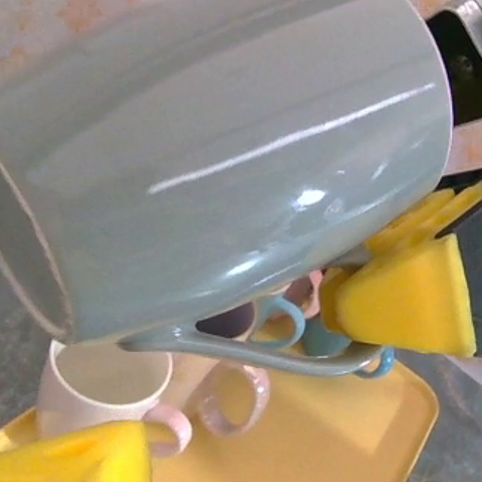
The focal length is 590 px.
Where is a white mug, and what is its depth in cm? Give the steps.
Pixel: (93, 385)
Edge pixels: (41, 384), (256, 419)
Apparent span = √((256 - 41)² + (419 - 384)²) = 218 px
Real span ≈ 15.9 cm
Depth = focal length · real span / apparent span = 590 · 15.9 / 218 = 43.0 cm
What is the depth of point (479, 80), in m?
0.204
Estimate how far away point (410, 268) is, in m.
0.162
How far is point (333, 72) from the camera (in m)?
0.125
